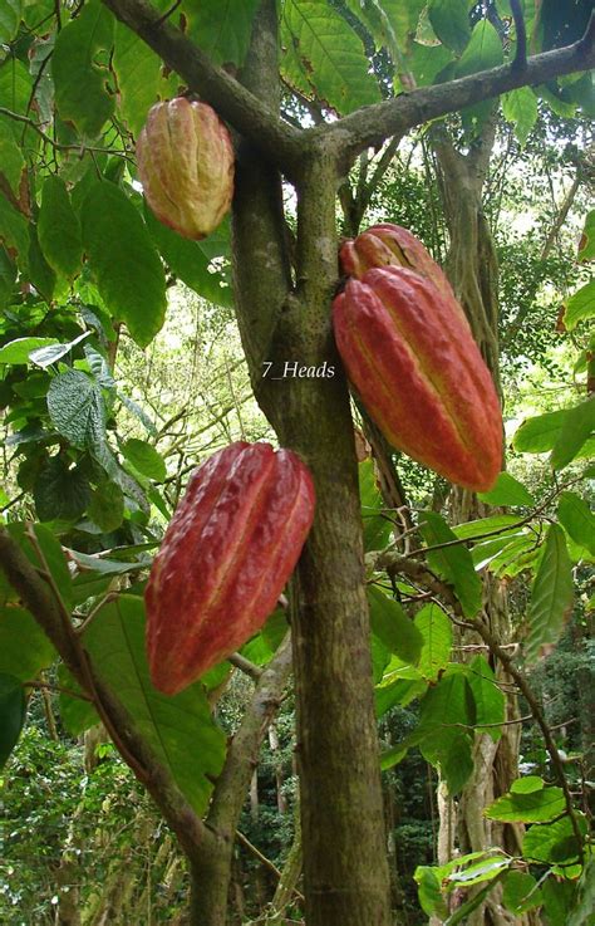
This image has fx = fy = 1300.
### Grasp planning: width of the red cacao pod seen at x=225, y=559?
3.6 inches

### Length of the red cacao pod seen at x=225, y=559 (longest side)?
7.4 inches

### Tell which is farther away: the red cacao pod seen at x=225, y=559 or the green leaf seen at x=153, y=709.
the green leaf

